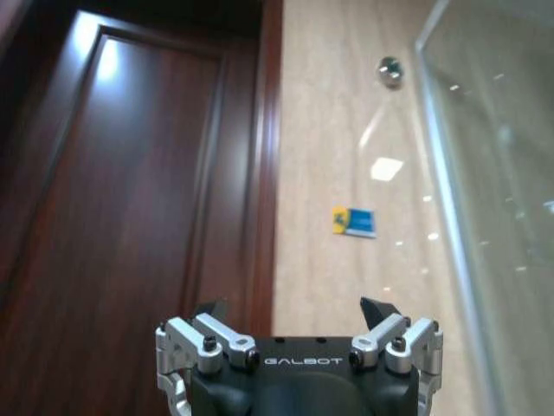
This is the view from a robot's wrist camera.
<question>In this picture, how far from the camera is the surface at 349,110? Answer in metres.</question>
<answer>0.893 m</answer>
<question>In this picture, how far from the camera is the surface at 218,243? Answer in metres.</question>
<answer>0.737 m</answer>
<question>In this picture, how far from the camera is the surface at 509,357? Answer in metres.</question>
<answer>0.614 m</answer>
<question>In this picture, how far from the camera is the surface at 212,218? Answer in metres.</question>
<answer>0.764 m</answer>
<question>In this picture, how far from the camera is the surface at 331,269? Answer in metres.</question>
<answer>0.684 m</answer>
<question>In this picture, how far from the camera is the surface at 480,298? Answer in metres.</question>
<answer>0.696 m</answer>
